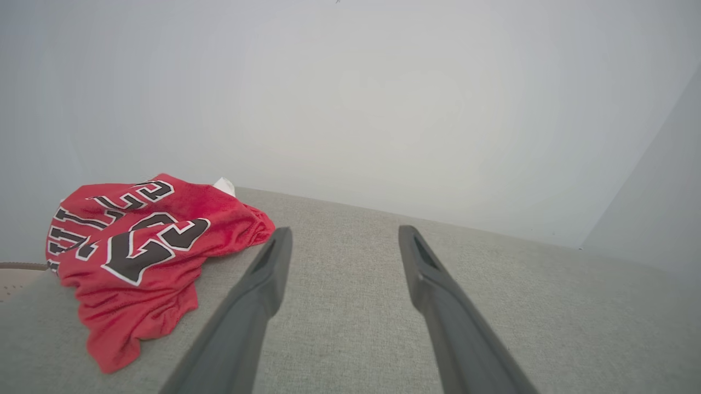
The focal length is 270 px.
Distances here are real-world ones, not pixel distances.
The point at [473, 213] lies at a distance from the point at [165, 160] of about 0.750 m.
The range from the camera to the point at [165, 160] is 0.617 m.
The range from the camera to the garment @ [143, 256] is 0.219 m.
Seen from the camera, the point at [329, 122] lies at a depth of 0.567 m.
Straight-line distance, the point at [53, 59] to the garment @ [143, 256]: 0.637 m.
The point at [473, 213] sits 0.672 m from the camera.
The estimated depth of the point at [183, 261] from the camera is 0.251 m.
